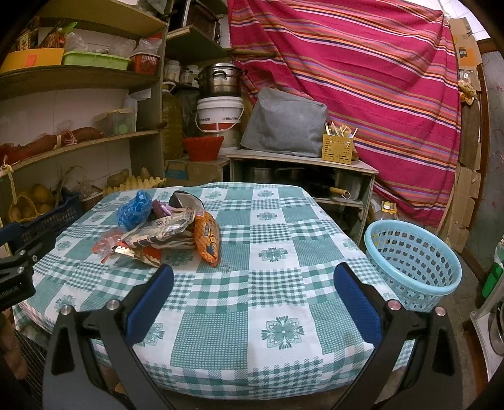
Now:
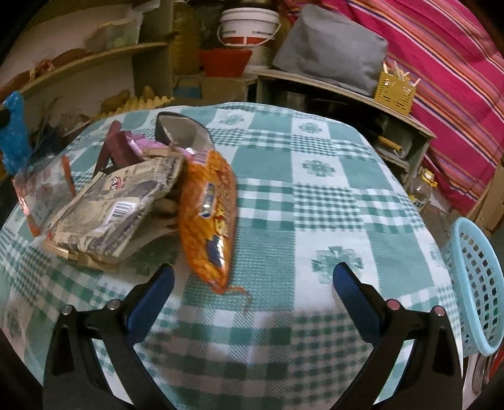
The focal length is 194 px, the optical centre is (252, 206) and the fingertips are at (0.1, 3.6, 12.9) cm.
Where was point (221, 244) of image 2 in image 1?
[214, 246]
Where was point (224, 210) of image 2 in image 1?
[214, 234]
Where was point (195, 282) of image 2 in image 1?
[203, 263]
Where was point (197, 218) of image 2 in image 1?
[202, 237]
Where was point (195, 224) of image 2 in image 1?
[201, 239]
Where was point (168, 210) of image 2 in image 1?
[187, 235]
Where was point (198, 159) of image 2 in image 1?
[199, 214]
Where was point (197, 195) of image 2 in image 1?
[201, 228]
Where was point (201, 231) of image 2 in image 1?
[204, 242]
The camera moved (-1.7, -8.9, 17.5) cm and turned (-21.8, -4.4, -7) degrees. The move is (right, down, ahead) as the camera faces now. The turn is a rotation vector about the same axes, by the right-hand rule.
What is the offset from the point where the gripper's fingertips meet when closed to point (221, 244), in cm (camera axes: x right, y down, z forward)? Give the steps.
Match in image 1: (214, 246)
Lens distortion: small
Without the rotation = (214, 246) rotated by (21.8, 4.4, 7) degrees = (229, 167)
Parallax in y = 167 - 244 = -77 px
Pixels from centre = 167 - 206 = -39 px
Depth = (focal length * move down - pixels from centre * move ahead) / parallax = (194 * (-8.9) - (-39) * 17.5) / (-77) = (-1726.6 - (-682.5)) / (-77) = -1044.1 / (-77) = 13.6 cm
Right of the camera = (x - centre x) * depth / focal length = (221 - 252) * 13.6 / 194 = -2.2 cm
Down from the camera = (y - centre y) * depth / focal length = (244 - 206) * 13.6 / 194 = 2.7 cm
From the fingertips = (right, down, depth) - fingertips = (-2.2, 2.7, 13.6) - (0.1, 3.6, 12.9) = (-2.3, -0.9, 0.7) cm
Between the fingers? maybe
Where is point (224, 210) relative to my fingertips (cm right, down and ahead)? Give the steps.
Match in image 1: (214, 234)
Lens distortion: small
Without the rotation = (214, 234) rotated by (21.8, 4.4, 7) degrees = (230, 155)
Parallax in y = 155 - 210 = -55 px
Pixels from centre = 155 - 206 = -51 px
Depth = (focal length * move down - pixels from centre * move ahead) / parallax = (194 * (-8.9) - (-51) * 17.5) / (-55) = (-1726.6 - (-892.5)) / (-55) = -834.1 / (-55) = 15.2 cm
Right of the camera = (x - centre x) * depth / focal length = (224 - 252) * 15.2 / 194 = -2.2 cm
Down from the camera = (y - centre y) * depth / focal length = (210 - 206) * 15.2 / 194 = 0.3 cm
From the fingertips = (right, down, depth) - fingertips = (-2.2, 0.3, 15.2) - (0.1, 3.6, 12.9) = (-2.3, -3.3, 2.3) cm
Between the fingers? no
